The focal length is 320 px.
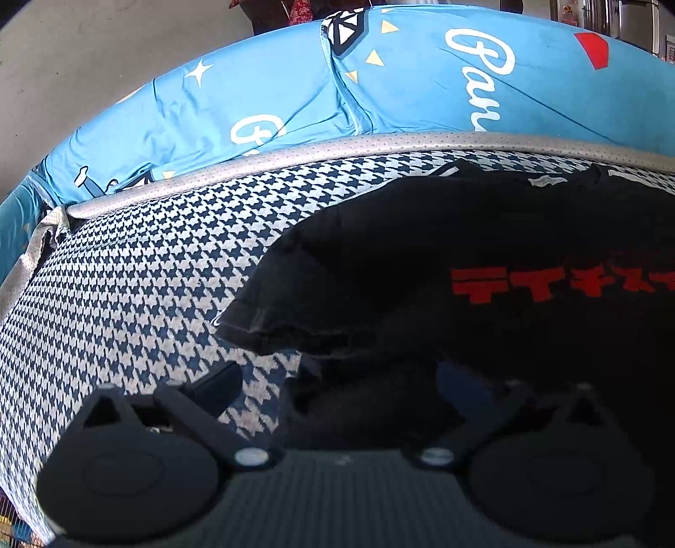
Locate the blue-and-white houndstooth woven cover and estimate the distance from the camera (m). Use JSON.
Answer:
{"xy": [126, 270], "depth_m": 0.312}

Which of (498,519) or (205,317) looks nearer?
(498,519)

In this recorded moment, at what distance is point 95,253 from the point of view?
34.4 cm

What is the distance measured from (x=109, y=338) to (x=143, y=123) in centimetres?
33.6

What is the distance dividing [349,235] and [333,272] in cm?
4.6

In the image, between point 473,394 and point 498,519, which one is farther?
point 473,394

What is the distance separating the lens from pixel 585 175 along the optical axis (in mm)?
228

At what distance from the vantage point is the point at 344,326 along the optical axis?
16.8 centimetres

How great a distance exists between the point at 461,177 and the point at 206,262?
249 mm

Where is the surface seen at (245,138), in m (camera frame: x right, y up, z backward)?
(-0.131, 0.203, -0.367)

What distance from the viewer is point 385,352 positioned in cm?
17.8

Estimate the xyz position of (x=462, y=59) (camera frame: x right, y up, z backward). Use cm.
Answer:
(13.6, 26.6, -27.0)

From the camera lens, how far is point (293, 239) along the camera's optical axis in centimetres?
22.0

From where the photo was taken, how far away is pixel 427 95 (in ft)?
1.003

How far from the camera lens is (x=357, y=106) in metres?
0.325

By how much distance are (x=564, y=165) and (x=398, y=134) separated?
0.197 meters

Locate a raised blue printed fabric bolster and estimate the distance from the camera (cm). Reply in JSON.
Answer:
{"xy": [261, 92], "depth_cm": 33.1}

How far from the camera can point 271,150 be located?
1.226 ft

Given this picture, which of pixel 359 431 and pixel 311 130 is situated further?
pixel 311 130
